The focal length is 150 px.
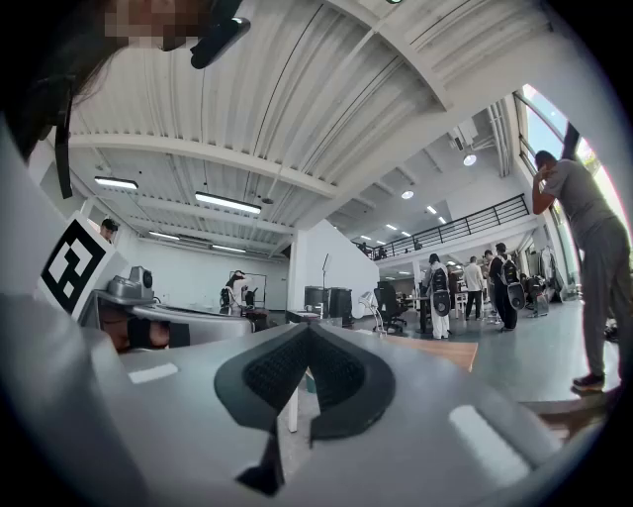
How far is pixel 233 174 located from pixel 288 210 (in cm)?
134.1

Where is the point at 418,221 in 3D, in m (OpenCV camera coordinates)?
(5.245, -1.423, 6.453)

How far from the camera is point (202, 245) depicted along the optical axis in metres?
4.721

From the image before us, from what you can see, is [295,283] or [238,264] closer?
[295,283]

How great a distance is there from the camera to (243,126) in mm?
1344

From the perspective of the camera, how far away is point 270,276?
5.299m

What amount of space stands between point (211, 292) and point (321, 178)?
17.410ft

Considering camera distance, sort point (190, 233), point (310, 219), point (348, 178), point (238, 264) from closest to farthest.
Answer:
point (348, 178) < point (310, 219) < point (190, 233) < point (238, 264)

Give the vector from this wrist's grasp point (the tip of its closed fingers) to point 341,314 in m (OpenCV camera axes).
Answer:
(0.748, 1.652, 3.603)

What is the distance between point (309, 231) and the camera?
397.5 cm

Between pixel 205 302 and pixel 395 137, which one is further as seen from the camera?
pixel 205 302

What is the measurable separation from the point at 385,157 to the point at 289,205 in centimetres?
201.5

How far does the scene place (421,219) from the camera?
20.733 feet

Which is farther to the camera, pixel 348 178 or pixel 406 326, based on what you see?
pixel 406 326

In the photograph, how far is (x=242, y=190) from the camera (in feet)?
8.215

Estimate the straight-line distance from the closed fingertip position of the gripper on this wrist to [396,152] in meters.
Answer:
1.941

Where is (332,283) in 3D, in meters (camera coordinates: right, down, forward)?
(0.555, 0.980, 4.221)

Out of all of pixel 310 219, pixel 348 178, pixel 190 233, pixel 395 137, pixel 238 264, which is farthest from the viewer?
pixel 238 264

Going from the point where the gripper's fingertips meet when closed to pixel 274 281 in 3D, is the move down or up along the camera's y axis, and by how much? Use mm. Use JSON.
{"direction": "down", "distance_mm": 1124}

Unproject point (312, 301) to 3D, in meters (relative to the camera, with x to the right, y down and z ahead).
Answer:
(-0.038, 1.230, 3.429)

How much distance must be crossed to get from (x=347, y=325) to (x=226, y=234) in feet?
15.343

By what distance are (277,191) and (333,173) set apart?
1.066 meters

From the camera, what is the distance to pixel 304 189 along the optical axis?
97.91 inches

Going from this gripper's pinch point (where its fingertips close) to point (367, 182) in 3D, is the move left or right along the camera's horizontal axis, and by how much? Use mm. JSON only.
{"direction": "right", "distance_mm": 746}

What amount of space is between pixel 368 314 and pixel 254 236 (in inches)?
190.91

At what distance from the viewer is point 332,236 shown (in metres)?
4.636

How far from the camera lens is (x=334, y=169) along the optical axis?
79.16 inches
